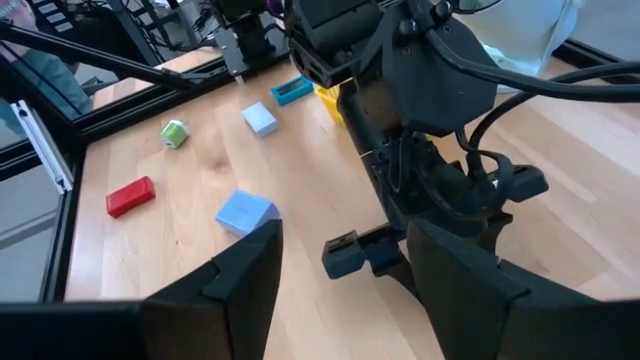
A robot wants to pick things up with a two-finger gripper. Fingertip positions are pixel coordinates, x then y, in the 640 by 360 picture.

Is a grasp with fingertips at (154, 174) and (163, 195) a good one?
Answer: No

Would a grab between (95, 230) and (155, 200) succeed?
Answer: No

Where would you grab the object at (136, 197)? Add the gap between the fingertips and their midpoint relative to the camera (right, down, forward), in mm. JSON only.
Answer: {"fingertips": [[104, 216], [160, 182]], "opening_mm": 86, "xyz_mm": [-261, 29, 453]}

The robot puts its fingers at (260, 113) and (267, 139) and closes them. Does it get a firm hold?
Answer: No

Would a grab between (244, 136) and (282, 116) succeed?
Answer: Yes

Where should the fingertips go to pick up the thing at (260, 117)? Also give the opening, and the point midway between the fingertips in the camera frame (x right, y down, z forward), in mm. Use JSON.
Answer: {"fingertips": [[245, 131], [276, 113]], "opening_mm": 55, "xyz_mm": [-90, -87, 498]}

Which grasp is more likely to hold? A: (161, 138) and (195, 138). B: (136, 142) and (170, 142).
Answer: A

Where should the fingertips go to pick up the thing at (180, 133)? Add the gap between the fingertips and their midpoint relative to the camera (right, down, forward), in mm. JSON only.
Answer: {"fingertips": [[160, 143], [194, 137]], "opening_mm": 62, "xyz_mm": [-224, -61, 511]}

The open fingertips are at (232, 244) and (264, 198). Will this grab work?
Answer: Yes

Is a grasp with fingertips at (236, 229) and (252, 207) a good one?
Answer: No

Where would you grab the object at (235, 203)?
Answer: [[222, 249], [264, 190]]

